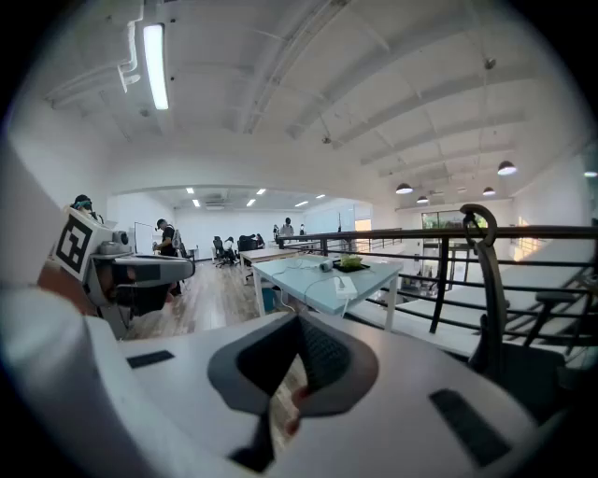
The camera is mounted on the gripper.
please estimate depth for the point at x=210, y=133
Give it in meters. ~2.20 m
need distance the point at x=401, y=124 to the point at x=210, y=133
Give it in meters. ~4.44 m
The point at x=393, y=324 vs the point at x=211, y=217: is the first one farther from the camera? Nope
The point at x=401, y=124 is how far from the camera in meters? ~2.47 m
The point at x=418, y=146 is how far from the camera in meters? ~2.84 m
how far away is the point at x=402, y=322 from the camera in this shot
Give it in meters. ~1.10 m
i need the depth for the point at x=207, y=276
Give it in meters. ~3.62 m
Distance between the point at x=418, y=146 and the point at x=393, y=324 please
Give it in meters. ~4.62 m
